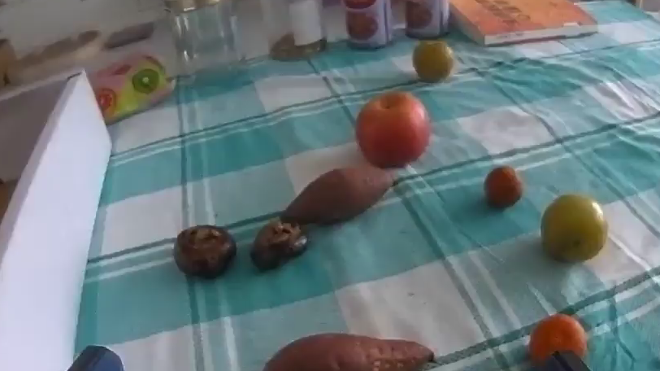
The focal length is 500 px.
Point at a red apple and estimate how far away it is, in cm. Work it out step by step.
Location: (394, 130)
Opposite edges: (357, 141), (429, 117)
Size in the image = √((429 − 357)² + (141 − 117)²) = 76 px
True size ≈ 6.7 cm
Distance from the camera = focal length × true size / size in the image = 500 × 6.7 / 76 = 44.1 cm
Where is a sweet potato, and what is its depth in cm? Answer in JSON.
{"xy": [322, 368], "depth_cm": 25.9}
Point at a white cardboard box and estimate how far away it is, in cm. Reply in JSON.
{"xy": [41, 137], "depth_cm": 36.7}
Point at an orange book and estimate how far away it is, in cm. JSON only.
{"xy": [538, 13], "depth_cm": 65.7}
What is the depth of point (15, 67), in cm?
232.4
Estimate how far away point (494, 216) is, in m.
0.382
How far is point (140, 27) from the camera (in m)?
2.584
